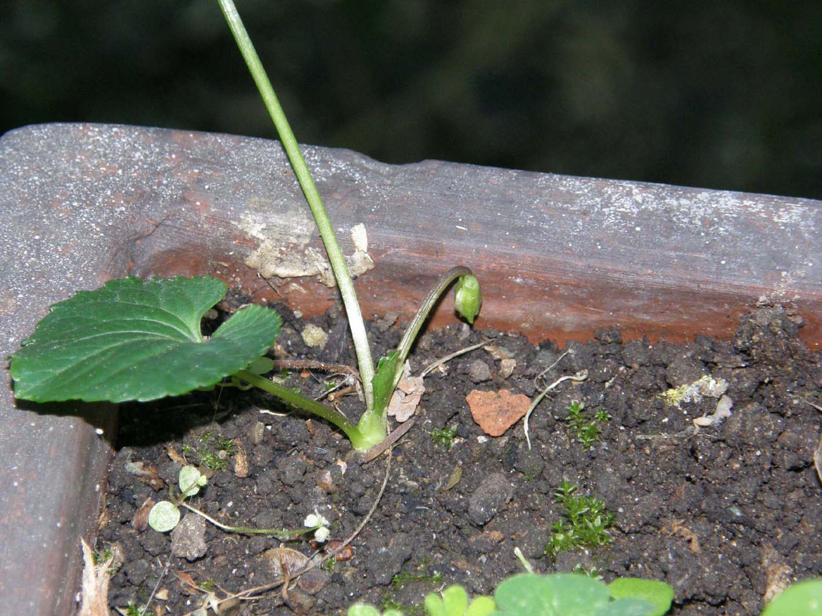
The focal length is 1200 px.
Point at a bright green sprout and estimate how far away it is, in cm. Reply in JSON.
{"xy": [578, 522], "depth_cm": 18.1}
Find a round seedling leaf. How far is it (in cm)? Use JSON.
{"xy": [136, 343], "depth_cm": 17.1}
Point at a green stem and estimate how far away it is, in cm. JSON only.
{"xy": [307, 407], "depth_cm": 18.4}
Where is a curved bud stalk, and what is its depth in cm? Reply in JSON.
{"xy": [404, 347], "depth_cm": 19.1}
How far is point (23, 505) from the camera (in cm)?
16.8
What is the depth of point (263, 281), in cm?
20.4
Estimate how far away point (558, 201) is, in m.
0.199
